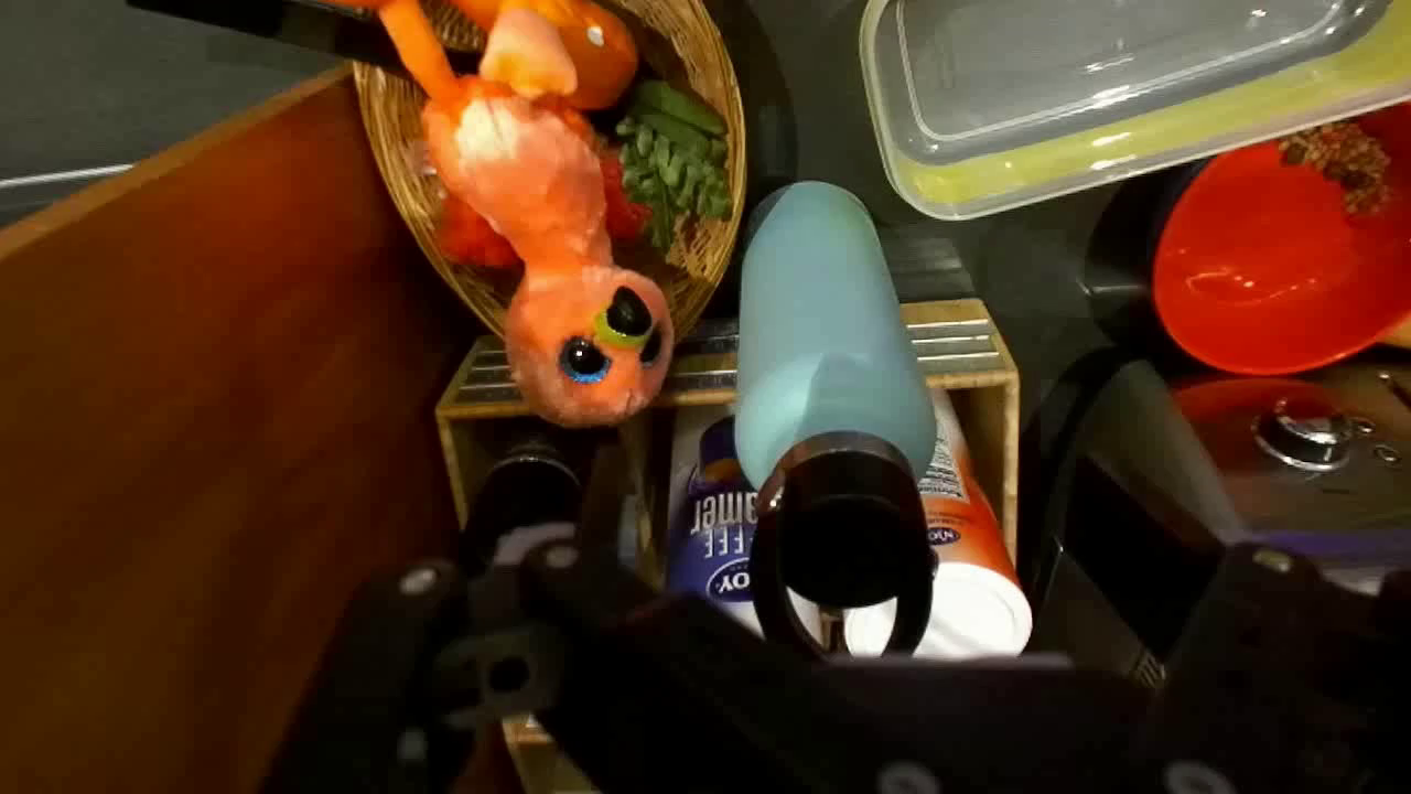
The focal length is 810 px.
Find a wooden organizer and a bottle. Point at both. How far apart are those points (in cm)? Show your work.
Wooden organizer: at (962, 354), depth ≈ 41.9 cm
Bottle: at (835, 420), depth ≈ 26.7 cm
Offset in the image plane ≈ 9.5 cm
Depth offset = 41.9 - 26.7 = 15.2 cm
Straight-line distance = sqrt(offset in the image plane^2 + depth offset^2) = sqrt(9.5^2 + 15.2^2) = 17.9 cm
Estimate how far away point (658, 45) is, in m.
0.390
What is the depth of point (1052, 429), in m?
0.504
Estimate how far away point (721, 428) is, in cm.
44.4
